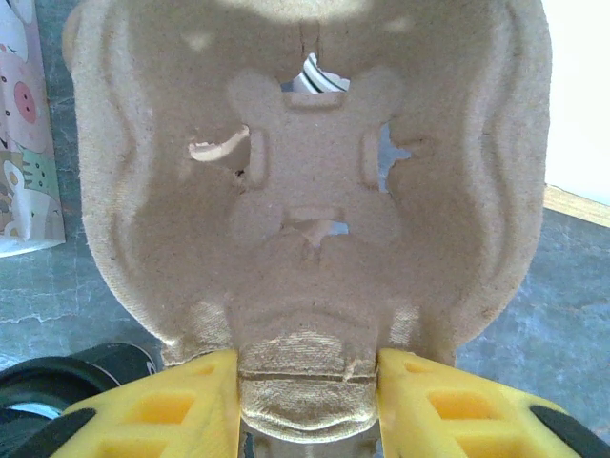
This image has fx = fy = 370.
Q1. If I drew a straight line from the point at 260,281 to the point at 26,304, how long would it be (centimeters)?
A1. 29

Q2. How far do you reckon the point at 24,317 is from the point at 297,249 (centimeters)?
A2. 29

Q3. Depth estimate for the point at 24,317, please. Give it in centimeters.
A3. 28

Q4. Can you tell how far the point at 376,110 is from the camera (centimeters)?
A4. 10

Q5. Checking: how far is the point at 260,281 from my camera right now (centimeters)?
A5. 9

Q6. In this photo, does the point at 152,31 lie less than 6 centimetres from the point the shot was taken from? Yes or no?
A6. no

